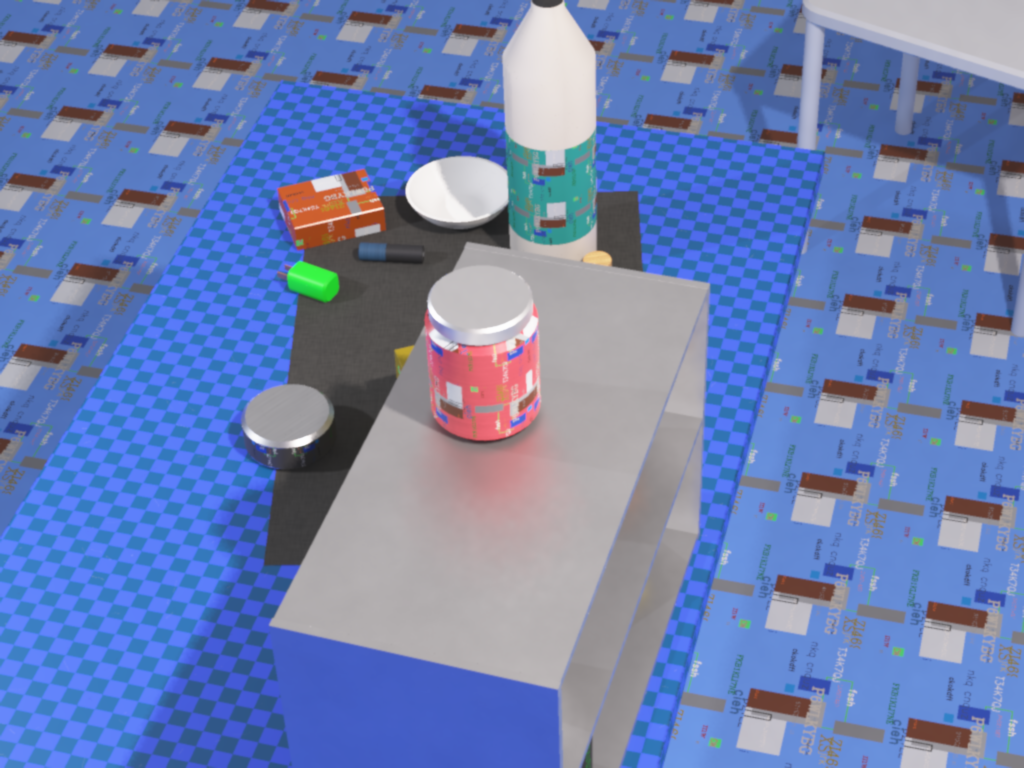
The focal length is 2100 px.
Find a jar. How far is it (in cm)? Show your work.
Pixel: (483, 352)
Edges: (479, 265), (486, 439)
Apparent size = sqrt((486 - 479)^2 + (439 - 265)^2) = 174 px
True size ≈ 12.5 cm
Distance = focal length * true size / apparent size = 2100 * 12.5 / 174 = 150.9 cm
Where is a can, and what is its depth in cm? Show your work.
Pixel: (288, 426)
Edges: (243, 433), (334, 419)
Apparent size = sqrt((334 - 243)^2 + (433 - 419)^2) = 92 px
True size ≈ 8.3 cm
Distance = focal length * true size / apparent size = 2100 * 8.3 / 92 = 189.5 cm
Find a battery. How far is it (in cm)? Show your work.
Pixel: (391, 252)
Edges: (359, 251), (424, 254)
Apparent size = sqrt((424 - 359)^2 + (254 - 251)^2) = 65 px
True size ≈ 6.6 cm
Distance = focal length * true size / apparent size = 2100 * 6.6 / 65 = 213.2 cm
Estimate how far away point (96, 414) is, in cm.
198.0
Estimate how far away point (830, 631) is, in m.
2.771
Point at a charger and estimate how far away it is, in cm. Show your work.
Pixel: (311, 281)
Edges: (288, 272), (337, 290)
Apparent size = sqrt((337 - 288)^2 + (290 - 272)^2) = 52 px
True size ≈ 5.3 cm
Distance = focal length * true size / apparent size = 2100 * 5.3 / 52 = 214.0 cm
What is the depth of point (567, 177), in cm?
202.9
